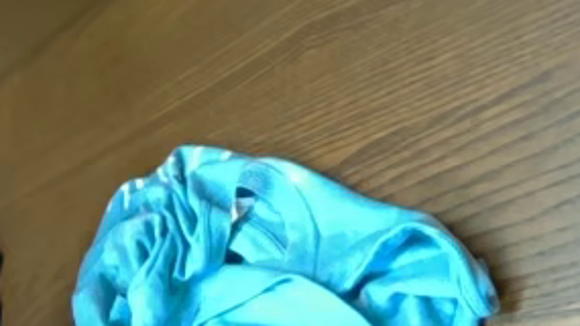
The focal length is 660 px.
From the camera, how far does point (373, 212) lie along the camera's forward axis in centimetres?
38.9

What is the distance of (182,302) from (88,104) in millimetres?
273

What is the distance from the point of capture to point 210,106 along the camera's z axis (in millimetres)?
519

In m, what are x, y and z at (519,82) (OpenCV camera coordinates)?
(0.125, -0.044, 0.362)

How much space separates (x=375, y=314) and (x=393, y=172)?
8.8cm

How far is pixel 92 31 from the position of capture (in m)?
0.653

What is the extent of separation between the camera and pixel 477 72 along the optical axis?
0.379m

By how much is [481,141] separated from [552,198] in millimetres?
51

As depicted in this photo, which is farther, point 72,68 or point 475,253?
point 72,68

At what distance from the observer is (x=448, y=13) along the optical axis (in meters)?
0.398

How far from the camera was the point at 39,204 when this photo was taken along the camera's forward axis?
653 millimetres

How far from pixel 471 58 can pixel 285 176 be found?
0.449ft

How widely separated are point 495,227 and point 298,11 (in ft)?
0.705

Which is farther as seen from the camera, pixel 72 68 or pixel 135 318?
pixel 72 68

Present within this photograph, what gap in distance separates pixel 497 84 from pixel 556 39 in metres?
0.038

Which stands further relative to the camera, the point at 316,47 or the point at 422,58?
the point at 316,47

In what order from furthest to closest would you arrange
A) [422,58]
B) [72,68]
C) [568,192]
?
[72,68] > [422,58] > [568,192]

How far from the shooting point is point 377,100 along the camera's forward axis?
42.0 centimetres

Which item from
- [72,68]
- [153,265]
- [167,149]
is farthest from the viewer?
[72,68]

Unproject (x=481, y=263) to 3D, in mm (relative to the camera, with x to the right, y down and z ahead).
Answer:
(96, 50, 336)

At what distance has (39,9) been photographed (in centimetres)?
64.8

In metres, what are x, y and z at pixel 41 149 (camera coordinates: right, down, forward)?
(-0.256, -0.014, 0.672)

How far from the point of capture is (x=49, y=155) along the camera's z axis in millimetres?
658
